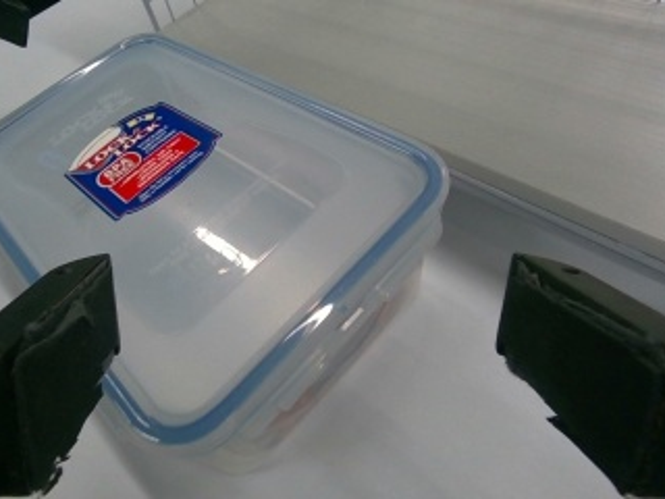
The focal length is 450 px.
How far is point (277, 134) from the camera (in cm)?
16.6
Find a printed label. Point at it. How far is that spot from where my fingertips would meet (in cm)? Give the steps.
Where the fingertips would meet: at (305, 275), depth: about 11.2 cm
Printed label: at (148, 150), depth: about 17.7 cm
Ahead = object depth - fingertip depth = 17.7 - 11.2 = 6.5 cm
Right of the fingertips: about -5.6 cm
Down from the fingertips: about -4.5 cm
Distance = sqrt(ahead^2 + right^2 + down^2) = sqrt(6.5^2 + (-5.6)^2 + (-4.5)^2) = 9.7 cm
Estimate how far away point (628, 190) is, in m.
0.181
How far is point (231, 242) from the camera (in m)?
0.143
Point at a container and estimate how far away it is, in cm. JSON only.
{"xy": [256, 202], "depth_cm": 15.0}
